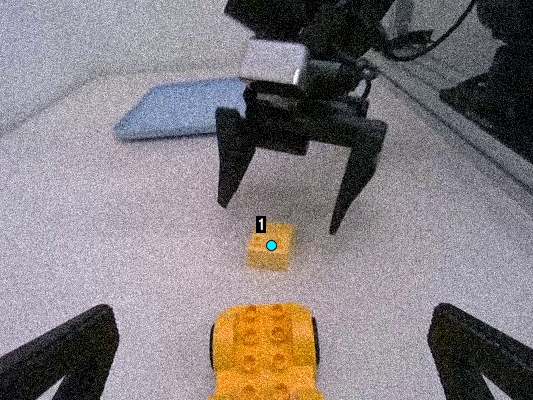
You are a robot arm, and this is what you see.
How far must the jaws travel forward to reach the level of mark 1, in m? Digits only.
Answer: 0.140
